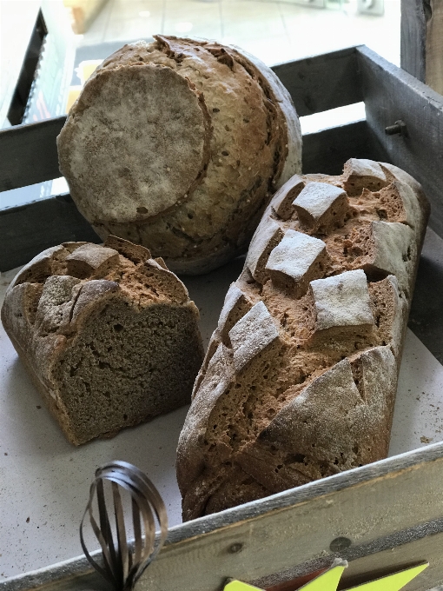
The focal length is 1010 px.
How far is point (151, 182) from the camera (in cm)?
79.1
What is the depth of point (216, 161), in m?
0.787
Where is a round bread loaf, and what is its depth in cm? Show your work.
Pixel: (181, 149)
Edges: (64, 175), (297, 121)
Size in the image = √((297 − 64)² + (175 − 121)²) = 239 px
Real size ≈ 18.8 cm
Depth = focal length × real size ÷ size in the image = 1010 × 18.8 ÷ 239 = 79.4 cm
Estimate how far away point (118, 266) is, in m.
0.746
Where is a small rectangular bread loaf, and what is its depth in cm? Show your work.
Pixel: (307, 339)
Edges: (224, 508), (388, 164)
Size in the image = √((388 − 224)² + (508 − 164)²) = 381 px
Real size ≈ 24.4 cm
Depth = focal length × real size ÷ size in the image = 1010 × 24.4 ÷ 381 = 64.7 cm
